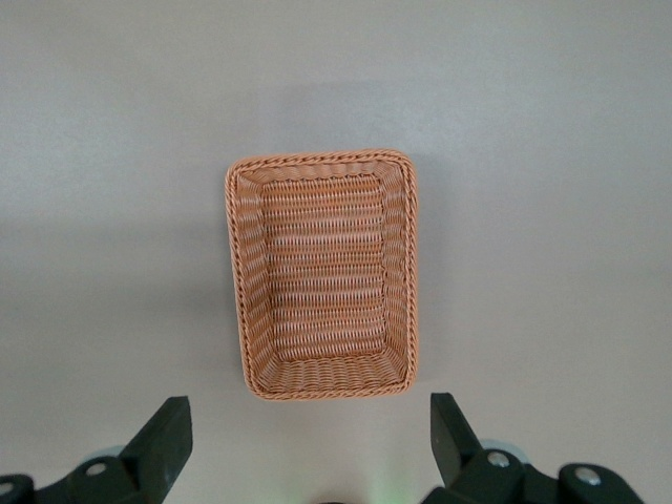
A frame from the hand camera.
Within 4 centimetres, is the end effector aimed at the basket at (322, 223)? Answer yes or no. no
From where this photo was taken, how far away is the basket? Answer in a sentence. The basket is at a depth of 58.2 centimetres.
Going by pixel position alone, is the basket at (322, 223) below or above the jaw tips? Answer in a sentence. In the photo, the basket at (322, 223) is above the jaw tips.
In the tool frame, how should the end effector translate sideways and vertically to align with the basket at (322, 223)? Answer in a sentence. The gripper should go 0.8 centimetres to the left and 5.4 centimetres up.
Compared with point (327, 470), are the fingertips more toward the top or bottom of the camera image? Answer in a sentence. The fingertips are closer to the top edge than point (327, 470).
